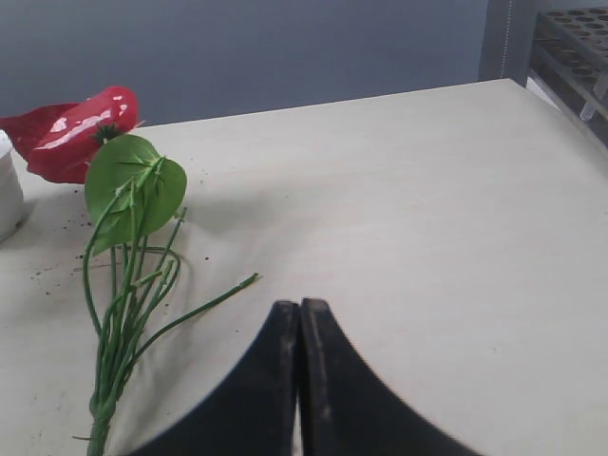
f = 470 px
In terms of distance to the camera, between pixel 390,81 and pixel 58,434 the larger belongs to pixel 390,81.
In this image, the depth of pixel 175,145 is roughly 605 millimeters.
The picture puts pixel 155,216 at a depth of 375 millimeters.
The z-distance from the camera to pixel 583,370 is 288 millimeters.
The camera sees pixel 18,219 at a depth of 491 millimeters.
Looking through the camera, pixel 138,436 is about 284 millimeters away.
